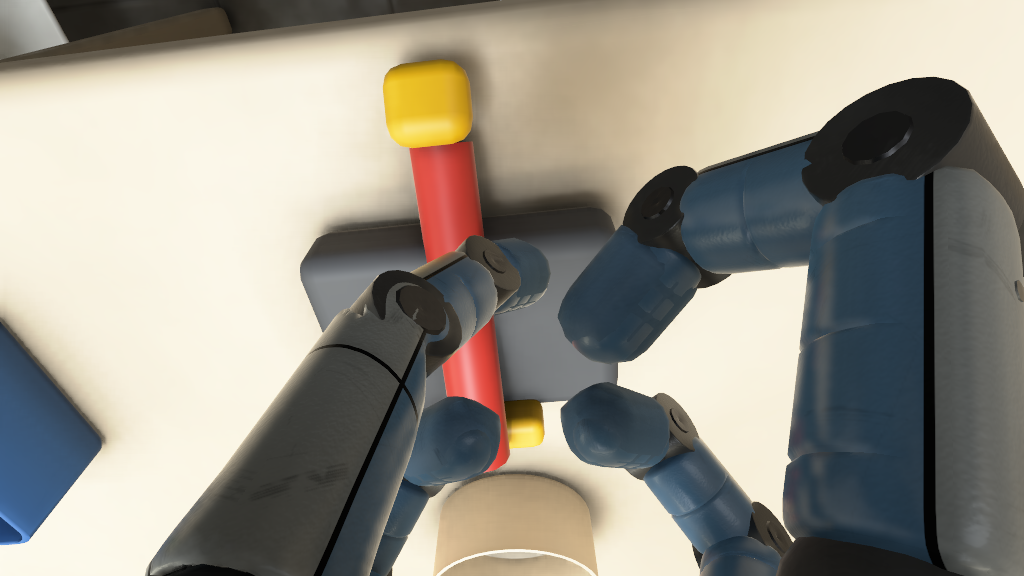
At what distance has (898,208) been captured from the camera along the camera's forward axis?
0.174ft

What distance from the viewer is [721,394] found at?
30.7cm

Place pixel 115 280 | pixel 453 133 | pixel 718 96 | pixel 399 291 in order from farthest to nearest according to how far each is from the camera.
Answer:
pixel 115 280
pixel 718 96
pixel 453 133
pixel 399 291

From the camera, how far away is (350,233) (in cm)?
23.1

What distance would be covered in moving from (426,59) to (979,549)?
0.680 feet

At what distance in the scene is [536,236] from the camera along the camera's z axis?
0.213m

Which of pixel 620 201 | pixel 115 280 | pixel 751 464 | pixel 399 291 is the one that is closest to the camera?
pixel 399 291

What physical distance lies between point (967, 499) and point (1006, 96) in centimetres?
25.7

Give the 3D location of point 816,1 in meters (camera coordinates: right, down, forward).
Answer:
(0.113, -0.107, 0.191)

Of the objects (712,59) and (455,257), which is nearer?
(455,257)

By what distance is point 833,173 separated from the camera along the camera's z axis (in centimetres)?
6.2

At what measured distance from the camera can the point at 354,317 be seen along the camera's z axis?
0.076 meters

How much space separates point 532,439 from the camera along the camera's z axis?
0.822ft

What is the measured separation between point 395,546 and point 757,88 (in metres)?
0.209

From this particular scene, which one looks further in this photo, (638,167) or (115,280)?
(115,280)

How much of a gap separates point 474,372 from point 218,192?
0.142 meters

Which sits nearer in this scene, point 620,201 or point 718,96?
point 718,96

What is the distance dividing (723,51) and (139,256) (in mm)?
280

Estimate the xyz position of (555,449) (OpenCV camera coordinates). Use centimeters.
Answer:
(2.9, 10.6, 33.6)

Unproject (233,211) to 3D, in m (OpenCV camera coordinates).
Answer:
(-0.129, -0.035, 0.237)

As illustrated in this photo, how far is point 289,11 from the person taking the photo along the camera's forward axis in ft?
2.945

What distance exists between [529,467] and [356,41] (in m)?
0.272

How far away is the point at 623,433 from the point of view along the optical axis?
0.108 m
